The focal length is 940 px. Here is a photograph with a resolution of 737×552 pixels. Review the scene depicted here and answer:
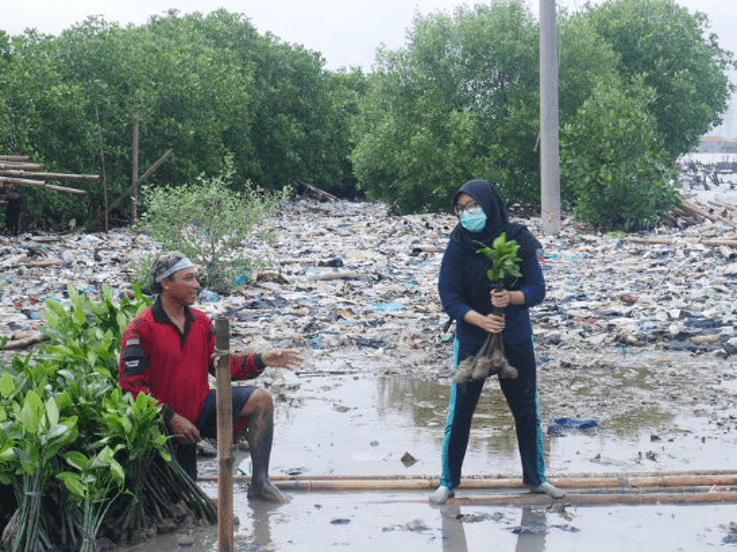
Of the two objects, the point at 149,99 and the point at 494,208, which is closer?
the point at 494,208

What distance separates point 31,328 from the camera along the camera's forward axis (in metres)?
10.1

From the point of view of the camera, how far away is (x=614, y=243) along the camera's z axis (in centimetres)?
1695

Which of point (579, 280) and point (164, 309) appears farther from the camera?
point (579, 280)

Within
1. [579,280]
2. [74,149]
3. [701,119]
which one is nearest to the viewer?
[579,280]

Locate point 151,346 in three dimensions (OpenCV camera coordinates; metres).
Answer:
(-1.09, 0.35, 4.71)

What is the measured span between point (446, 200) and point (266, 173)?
1166 centimetres

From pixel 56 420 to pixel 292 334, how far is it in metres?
5.88

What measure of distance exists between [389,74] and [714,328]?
16497 mm

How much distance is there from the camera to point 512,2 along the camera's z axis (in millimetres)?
24458

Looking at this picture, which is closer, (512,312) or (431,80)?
(512,312)

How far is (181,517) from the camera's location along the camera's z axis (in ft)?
15.3

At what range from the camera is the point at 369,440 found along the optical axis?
20.9ft

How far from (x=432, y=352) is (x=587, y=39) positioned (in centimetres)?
1709

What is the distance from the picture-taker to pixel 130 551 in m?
4.33

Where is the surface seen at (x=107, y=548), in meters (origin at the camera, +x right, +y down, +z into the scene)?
(-1.21, 1.27, 4.31)

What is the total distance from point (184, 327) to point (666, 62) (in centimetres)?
3126

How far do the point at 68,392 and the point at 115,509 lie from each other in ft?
2.11

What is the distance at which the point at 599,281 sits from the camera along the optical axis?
42.3ft

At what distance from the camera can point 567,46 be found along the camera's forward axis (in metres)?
23.8

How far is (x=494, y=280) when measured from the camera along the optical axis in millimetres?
4631

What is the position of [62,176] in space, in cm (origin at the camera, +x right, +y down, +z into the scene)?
(-526, -171, 1627)

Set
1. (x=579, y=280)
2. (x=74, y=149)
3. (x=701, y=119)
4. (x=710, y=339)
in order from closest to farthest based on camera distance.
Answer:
(x=710, y=339), (x=579, y=280), (x=74, y=149), (x=701, y=119)
